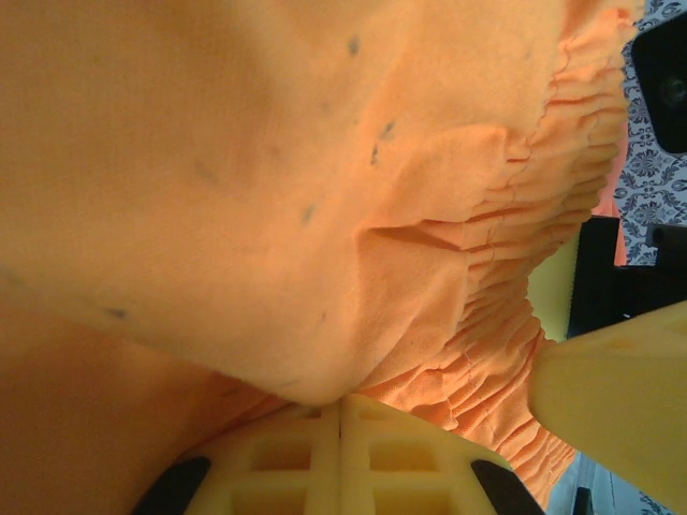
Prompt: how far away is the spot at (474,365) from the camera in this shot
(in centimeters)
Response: 11.6 centimeters or so.

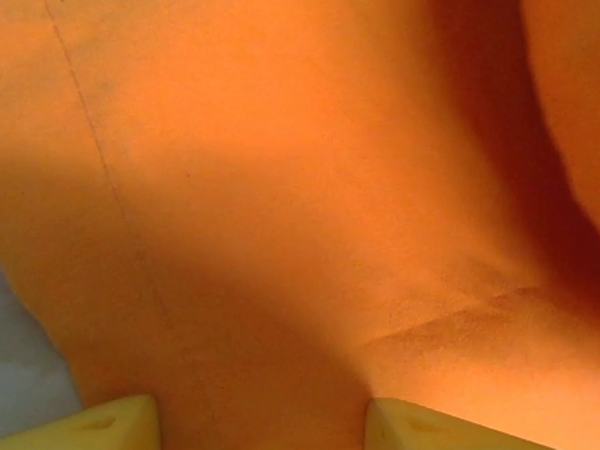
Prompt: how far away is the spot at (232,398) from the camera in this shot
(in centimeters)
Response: 9.3 centimeters or so.

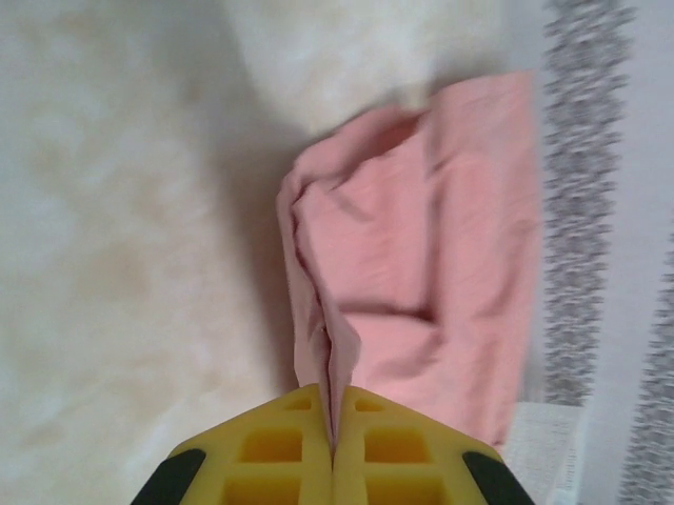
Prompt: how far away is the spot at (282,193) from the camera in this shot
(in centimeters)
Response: 23.4 centimeters or so.

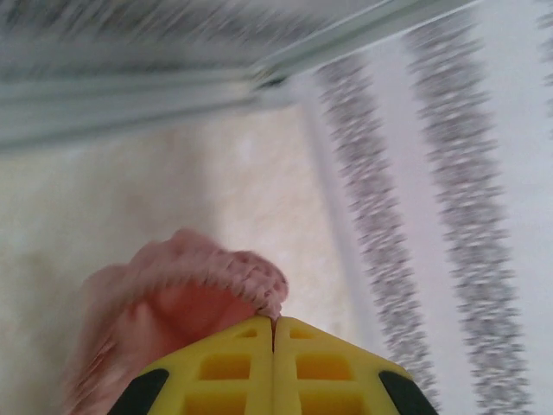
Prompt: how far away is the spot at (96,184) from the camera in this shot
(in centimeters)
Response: 28.3 centimeters or so.

